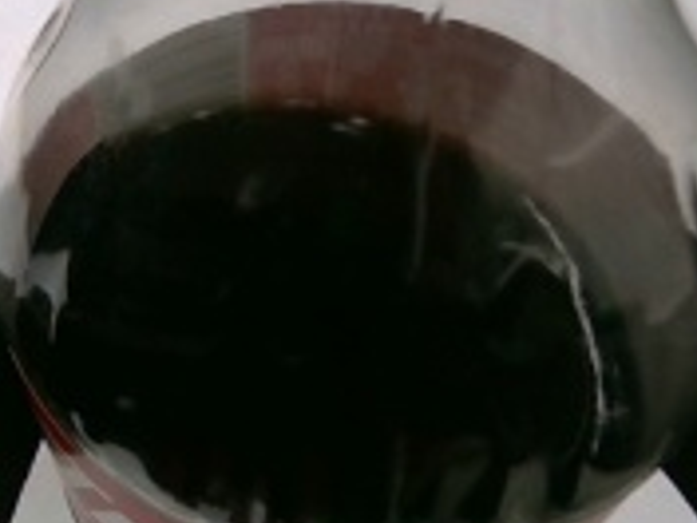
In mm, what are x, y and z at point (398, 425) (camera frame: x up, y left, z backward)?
(-13, -4, -68)

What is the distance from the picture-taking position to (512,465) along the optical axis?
0.232 ft

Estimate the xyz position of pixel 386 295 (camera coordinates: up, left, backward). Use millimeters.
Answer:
(-2, -3, -65)

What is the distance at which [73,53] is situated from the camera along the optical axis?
0.235 ft

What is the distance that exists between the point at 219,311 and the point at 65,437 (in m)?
0.022

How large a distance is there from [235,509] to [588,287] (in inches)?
1.31

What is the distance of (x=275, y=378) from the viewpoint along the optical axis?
0.219 feet

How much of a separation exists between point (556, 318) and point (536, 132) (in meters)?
0.015

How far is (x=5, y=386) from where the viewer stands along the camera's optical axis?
0.085 meters

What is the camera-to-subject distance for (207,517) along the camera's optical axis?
7.1 cm

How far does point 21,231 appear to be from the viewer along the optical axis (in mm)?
75

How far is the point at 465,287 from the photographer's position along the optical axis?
0.217 ft

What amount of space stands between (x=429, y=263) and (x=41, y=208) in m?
0.034

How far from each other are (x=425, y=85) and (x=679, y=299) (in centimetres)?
3.1

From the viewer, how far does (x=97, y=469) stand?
0.075 metres

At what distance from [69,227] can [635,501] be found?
169 mm

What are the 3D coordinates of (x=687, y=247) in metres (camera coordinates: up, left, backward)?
(0.001, -0.029, -0.076)

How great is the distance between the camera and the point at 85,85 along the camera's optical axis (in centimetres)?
7.0
